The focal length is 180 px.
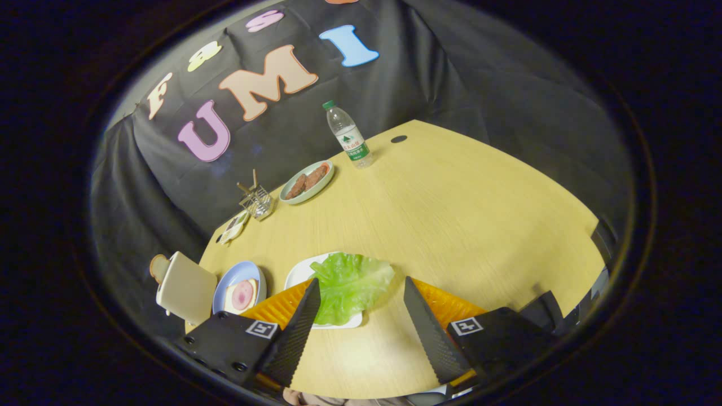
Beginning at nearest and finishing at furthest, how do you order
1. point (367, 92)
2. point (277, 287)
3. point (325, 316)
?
1. point (325, 316)
2. point (277, 287)
3. point (367, 92)

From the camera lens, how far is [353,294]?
0.720 feet

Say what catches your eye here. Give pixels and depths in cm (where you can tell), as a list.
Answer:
- small wire rack [258, 201]
- green cap [329, 105]: 39.6 cm
- crinkled green lettuce leaf [350, 285]: 23.4 cm
- cream-coloured toaster [186, 287]
- pale wooden table [450, 225]: 25.1 cm
- flat white rectangular tray [299, 273]: 30.0 cm

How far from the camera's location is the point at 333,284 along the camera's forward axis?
0.811 feet

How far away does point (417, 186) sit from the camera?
0.354 m

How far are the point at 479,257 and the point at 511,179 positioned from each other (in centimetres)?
18.5

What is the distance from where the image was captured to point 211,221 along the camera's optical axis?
826 mm

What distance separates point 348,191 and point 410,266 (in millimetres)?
288

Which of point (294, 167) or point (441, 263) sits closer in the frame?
point (441, 263)

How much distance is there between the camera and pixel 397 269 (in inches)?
9.39

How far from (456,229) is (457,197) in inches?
2.88

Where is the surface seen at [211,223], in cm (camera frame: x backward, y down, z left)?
(-83.3, 9.4, 95.0)

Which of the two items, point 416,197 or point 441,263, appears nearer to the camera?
point 441,263

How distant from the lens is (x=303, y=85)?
576mm

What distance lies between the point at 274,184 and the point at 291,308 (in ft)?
2.915

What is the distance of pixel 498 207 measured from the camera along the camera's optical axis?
0.756 ft

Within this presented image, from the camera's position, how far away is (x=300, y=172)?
0.678 meters

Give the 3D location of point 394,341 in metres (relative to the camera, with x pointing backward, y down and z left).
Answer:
(-0.159, 0.173, -0.032)
